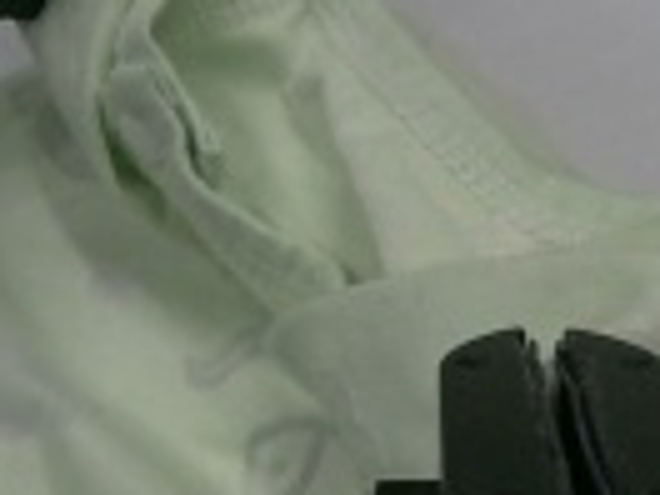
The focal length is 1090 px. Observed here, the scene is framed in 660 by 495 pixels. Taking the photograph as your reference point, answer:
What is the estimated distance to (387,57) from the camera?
19.1cm

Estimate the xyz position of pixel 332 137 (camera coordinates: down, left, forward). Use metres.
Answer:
(-0.018, -0.001, 0.183)

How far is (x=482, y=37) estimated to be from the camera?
0.769ft

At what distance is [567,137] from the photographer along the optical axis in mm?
208

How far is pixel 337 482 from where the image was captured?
153mm

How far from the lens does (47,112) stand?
228 mm

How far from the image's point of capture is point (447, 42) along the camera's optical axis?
23.5 cm

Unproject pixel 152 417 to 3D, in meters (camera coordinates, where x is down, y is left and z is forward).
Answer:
(0.027, 0.027, 0.173)

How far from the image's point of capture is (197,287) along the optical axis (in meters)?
0.188

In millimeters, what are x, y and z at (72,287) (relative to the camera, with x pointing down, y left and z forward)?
(7, 44, 196)

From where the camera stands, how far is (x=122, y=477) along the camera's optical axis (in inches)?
6.53

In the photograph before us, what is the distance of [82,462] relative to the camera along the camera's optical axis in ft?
0.556

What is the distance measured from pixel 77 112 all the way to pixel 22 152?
0.146ft

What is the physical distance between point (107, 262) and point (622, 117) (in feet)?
0.329
